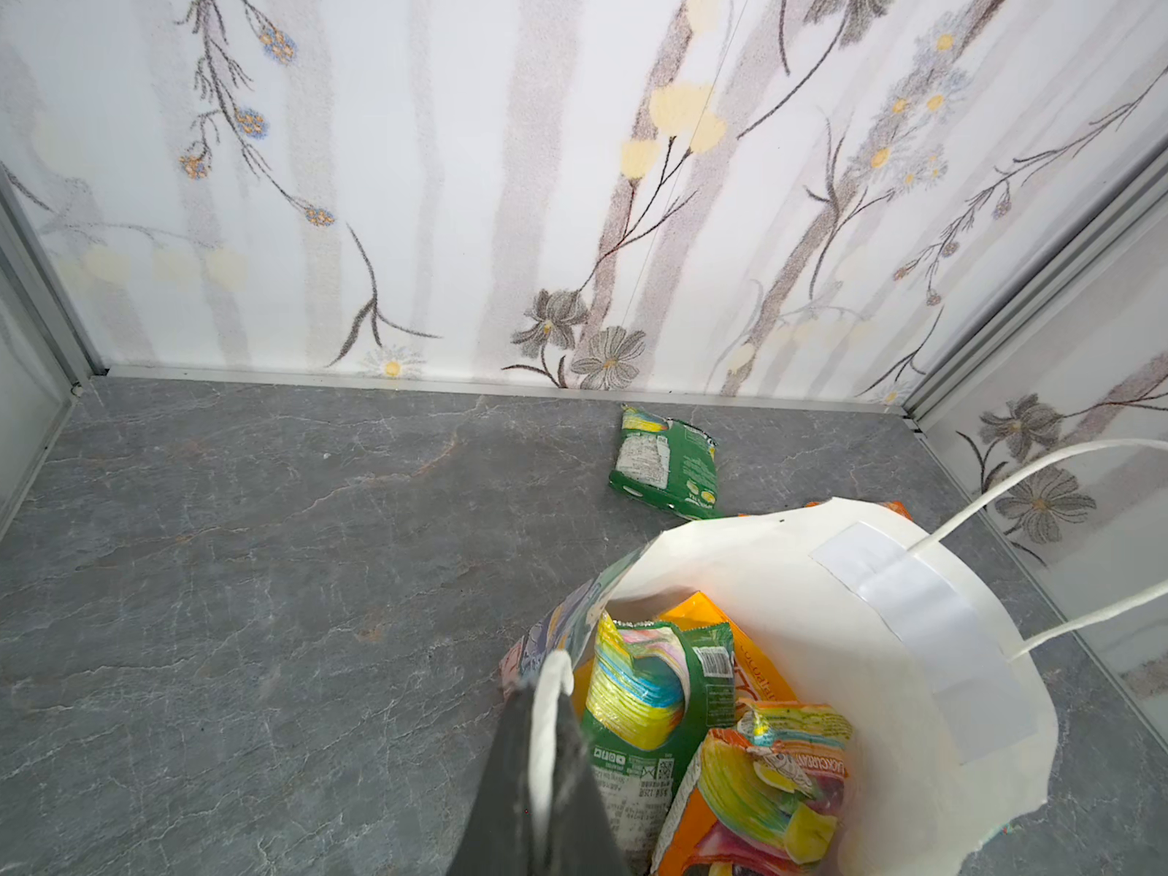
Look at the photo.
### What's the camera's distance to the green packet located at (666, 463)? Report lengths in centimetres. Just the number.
55.8

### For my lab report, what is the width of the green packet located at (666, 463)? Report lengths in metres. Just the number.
0.120

